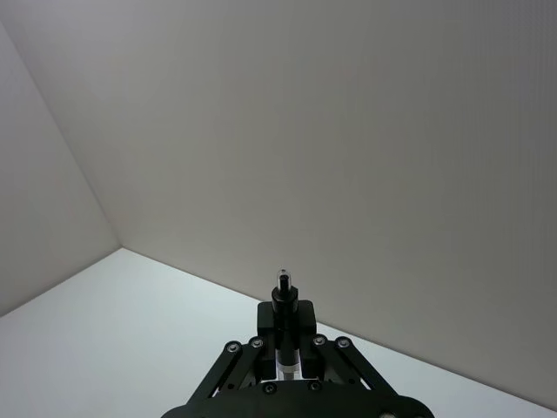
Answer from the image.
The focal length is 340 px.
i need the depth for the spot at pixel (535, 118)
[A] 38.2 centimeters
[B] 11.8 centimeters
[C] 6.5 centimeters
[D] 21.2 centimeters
D

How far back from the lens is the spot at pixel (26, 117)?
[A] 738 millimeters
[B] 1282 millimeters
A

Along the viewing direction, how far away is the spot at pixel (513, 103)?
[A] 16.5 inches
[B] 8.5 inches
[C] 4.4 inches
B

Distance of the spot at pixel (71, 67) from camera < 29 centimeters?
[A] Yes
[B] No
B

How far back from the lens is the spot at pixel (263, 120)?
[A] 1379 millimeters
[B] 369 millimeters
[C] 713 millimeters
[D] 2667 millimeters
B

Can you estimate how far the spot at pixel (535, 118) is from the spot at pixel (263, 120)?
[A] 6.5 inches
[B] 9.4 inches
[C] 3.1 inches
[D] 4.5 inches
B

